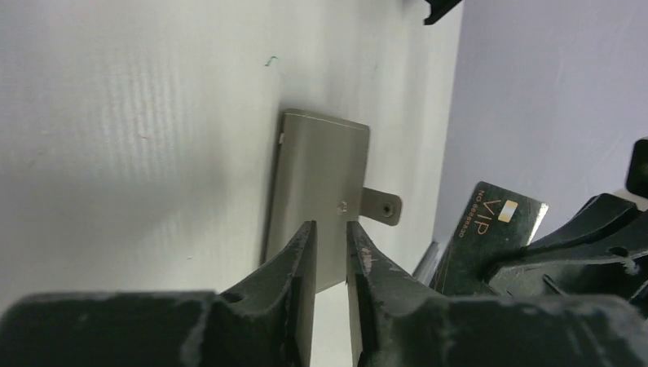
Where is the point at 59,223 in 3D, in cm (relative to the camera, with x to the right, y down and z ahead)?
(-7.5, 1.1, 10.2)

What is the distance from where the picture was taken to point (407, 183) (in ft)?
1.430

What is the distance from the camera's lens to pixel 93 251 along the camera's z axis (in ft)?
0.365

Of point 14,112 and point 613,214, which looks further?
point 613,214

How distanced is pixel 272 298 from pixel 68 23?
0.090m

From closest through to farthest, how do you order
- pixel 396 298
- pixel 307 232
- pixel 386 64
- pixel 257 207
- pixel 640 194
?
1. pixel 396 298
2. pixel 307 232
3. pixel 257 207
4. pixel 640 194
5. pixel 386 64

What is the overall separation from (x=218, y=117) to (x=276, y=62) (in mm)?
46

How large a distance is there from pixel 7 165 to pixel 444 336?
0.354ft

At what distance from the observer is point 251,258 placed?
0.183m

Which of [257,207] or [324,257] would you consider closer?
[257,207]

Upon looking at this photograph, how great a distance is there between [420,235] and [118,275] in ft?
1.647

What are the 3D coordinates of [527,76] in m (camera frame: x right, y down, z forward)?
(0.355, -0.187, 0.597)

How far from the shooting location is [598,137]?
569mm

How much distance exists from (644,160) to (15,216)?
0.324m

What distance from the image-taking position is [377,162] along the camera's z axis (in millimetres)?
328

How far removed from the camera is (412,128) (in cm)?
41.3

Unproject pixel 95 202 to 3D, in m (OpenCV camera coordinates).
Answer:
(-0.070, 0.006, 0.109)

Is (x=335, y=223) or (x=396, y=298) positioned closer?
(x=396, y=298)

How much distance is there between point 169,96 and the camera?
0.125 m

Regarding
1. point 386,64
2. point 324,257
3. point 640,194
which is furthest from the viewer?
point 386,64

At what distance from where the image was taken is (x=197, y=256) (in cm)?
15.0

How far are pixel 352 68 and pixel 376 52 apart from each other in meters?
0.046

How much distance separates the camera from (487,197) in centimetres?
16.5
